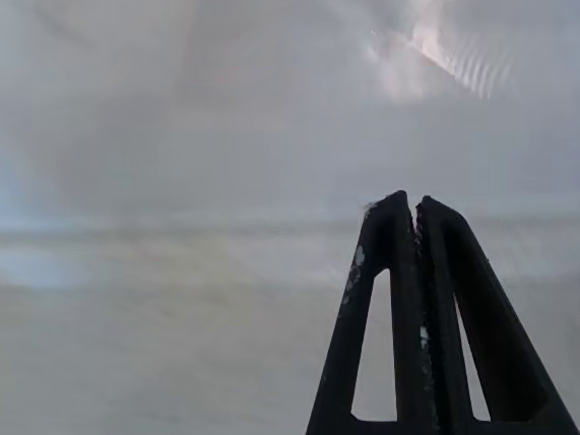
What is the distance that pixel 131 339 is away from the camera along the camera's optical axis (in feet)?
1.112

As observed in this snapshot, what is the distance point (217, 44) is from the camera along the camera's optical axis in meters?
0.225

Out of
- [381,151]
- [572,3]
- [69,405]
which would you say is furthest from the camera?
[69,405]

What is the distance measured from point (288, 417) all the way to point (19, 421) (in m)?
0.130

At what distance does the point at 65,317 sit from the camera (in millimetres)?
350

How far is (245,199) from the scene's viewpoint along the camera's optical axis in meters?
0.291

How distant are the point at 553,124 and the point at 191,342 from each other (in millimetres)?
199

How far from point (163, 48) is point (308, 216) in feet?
0.336

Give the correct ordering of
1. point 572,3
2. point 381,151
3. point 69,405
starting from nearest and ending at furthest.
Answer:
point 572,3
point 381,151
point 69,405

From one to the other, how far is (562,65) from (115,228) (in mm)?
206

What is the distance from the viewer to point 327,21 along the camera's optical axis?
214 millimetres

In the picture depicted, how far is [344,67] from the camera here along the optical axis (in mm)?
228

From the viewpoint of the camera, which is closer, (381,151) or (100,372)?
(381,151)

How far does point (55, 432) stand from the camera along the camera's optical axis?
32.1 centimetres

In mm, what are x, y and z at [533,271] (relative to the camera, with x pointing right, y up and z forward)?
(117, -26, 304)

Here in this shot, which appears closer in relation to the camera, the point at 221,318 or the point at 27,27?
the point at 27,27

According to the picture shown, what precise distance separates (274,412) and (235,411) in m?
0.019

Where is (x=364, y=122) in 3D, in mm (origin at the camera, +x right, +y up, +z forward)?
(29, 36, 249)

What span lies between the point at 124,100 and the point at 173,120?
1.9cm

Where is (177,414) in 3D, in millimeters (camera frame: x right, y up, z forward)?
(-53, -94, 317)

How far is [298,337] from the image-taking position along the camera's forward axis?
1.064ft

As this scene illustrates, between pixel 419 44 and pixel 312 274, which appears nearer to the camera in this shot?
pixel 419 44

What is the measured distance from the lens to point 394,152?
0.261 meters
